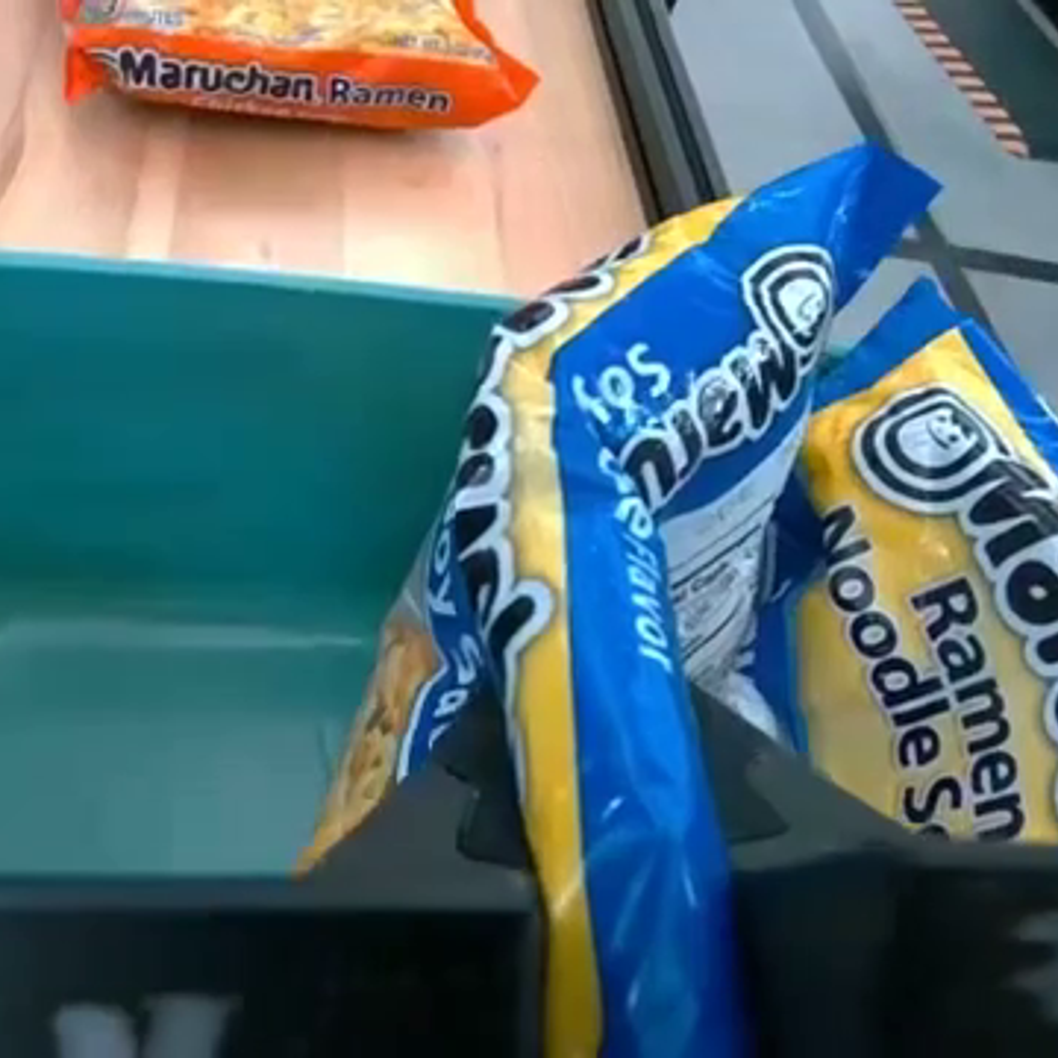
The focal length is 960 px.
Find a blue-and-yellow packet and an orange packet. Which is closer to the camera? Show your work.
Blue-and-yellow packet: pixel (1000, 677), depth ≈ 12.2 cm
Orange packet: pixel (386, 63), depth ≈ 27.0 cm
Comparison: 12.2 < 27.0
Closer: blue-and-yellow packet
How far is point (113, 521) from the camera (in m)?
0.172
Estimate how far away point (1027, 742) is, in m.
0.117
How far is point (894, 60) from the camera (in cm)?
217.6
